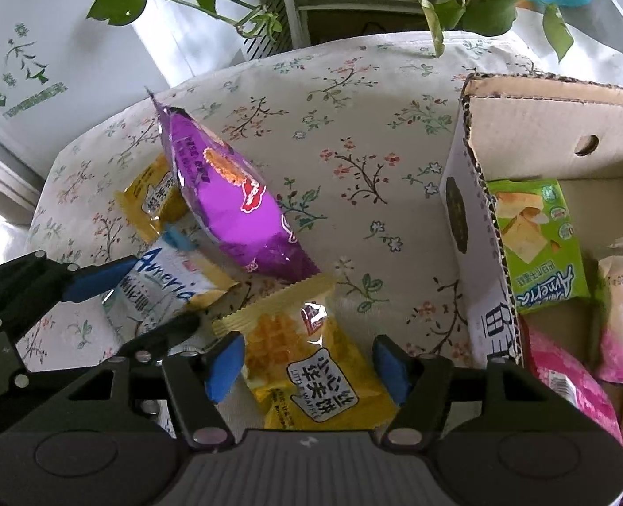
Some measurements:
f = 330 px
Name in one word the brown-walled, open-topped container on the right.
box
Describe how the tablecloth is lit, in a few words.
Soft, fairly dim indoor light
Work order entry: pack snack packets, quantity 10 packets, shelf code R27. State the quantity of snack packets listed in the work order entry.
10 packets
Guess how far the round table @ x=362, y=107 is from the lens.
236 mm
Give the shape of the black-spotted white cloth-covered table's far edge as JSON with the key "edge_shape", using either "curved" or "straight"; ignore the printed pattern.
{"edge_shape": "curved"}
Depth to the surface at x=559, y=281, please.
129 mm
